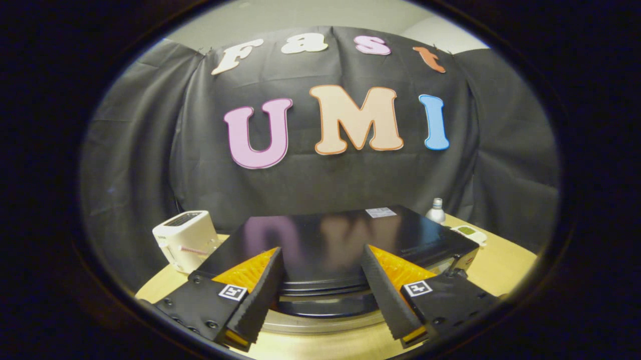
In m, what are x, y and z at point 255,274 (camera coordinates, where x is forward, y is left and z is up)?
(0.091, 0.048, -0.070)

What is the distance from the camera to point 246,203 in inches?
25.25

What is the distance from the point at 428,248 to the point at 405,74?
801 mm

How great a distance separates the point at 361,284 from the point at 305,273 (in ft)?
0.175

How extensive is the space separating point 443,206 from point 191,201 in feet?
4.172

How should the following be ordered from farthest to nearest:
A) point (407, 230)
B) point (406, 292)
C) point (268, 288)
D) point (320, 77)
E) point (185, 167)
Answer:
point (185, 167), point (320, 77), point (407, 230), point (268, 288), point (406, 292)

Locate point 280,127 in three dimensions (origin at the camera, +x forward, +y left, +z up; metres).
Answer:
(0.565, 0.164, 0.256)

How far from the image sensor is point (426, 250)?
0.477 ft

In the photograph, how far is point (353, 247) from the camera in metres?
0.178

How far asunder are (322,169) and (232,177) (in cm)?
38.4

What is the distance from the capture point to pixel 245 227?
0.245 meters

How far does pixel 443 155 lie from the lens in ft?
1.941

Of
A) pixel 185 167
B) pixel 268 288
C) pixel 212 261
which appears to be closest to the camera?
pixel 268 288

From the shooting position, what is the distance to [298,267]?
0.472 feet

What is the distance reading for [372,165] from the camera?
0.595 m

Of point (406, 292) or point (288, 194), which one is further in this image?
point (288, 194)

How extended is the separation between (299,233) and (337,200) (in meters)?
0.411

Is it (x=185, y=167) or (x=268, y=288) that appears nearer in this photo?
(x=268, y=288)

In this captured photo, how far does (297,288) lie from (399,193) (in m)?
0.619

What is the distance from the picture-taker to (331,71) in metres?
0.511

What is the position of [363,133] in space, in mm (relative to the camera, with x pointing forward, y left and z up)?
(562, -146, 225)

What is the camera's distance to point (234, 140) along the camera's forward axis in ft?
1.912

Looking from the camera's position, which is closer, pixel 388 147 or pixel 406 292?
pixel 406 292
